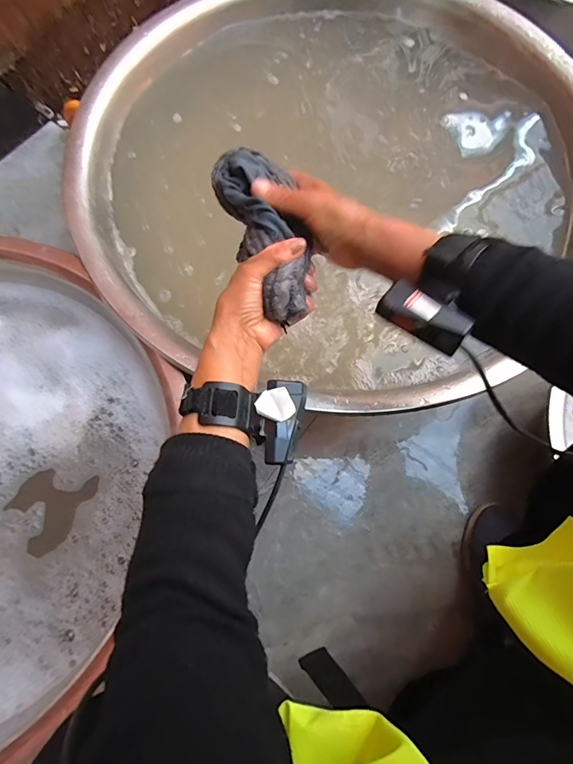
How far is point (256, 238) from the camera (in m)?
0.34
